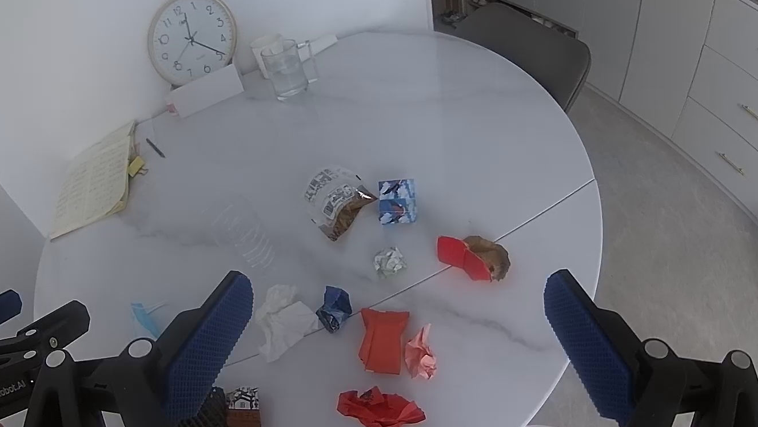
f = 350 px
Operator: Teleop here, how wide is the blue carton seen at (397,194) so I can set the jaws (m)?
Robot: 0.050 m
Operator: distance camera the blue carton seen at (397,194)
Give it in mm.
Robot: 482 mm
